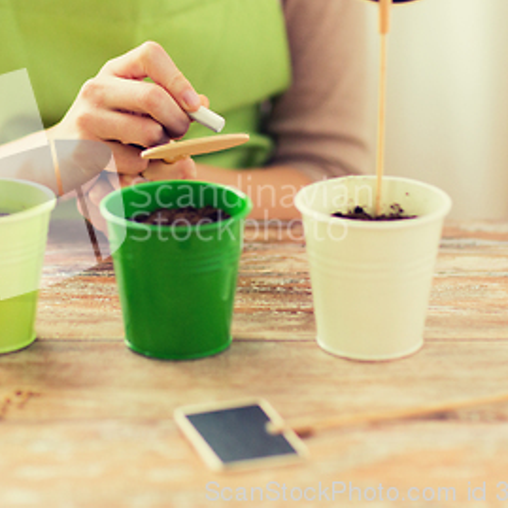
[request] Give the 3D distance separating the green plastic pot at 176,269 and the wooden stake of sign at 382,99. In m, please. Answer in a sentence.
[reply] A string stretched from the green plastic pot at 176,269 to the wooden stake of sign at 382,99 would measure 0.156 meters.
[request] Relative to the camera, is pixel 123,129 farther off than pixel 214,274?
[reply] yes
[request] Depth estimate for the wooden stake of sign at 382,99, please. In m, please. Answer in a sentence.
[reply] Looking through the camera, the wooden stake of sign at 382,99 is about 0.698 meters away.
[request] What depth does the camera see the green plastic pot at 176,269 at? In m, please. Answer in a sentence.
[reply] The picture puts the green plastic pot at 176,269 at a depth of 0.677 meters.
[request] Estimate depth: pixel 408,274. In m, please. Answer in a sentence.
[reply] The estimated depth of pixel 408,274 from the camera is 0.679 meters.
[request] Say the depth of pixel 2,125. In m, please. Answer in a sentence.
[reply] The camera is separated from pixel 2,125 by 1.049 meters.
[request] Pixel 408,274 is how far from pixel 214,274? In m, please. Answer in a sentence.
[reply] In the real scene, pixel 214,274 and pixel 408,274 are separated by 0.110 meters, point to point.
